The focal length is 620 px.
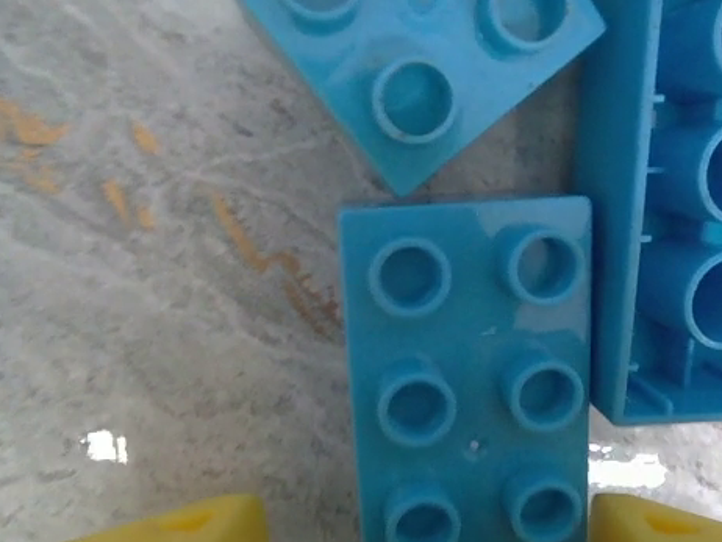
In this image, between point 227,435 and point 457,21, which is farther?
point 227,435

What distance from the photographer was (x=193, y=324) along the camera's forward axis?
93mm

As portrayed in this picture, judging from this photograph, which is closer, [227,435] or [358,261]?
[358,261]

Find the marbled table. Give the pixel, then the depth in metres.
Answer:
[97, 233], 0.090 metres

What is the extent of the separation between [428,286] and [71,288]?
5.3 cm

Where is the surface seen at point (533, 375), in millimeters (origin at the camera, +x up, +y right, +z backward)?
(-14, 22, -77)

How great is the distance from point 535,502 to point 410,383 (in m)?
0.025

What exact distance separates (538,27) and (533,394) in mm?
45

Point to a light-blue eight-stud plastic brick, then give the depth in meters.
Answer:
(469,422), 0.077 meters

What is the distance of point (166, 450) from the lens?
9.6 cm

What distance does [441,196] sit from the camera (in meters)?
0.091

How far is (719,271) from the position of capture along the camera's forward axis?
0.254ft

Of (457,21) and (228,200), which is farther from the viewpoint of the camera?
(228,200)

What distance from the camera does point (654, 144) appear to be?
0.255 feet

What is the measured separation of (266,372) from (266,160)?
0.104ft

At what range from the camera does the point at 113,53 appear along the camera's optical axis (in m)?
0.087

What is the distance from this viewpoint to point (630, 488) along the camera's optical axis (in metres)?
0.102

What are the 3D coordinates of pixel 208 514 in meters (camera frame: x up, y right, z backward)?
(-0.032, -0.020, -0.082)

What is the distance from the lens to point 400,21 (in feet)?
0.227
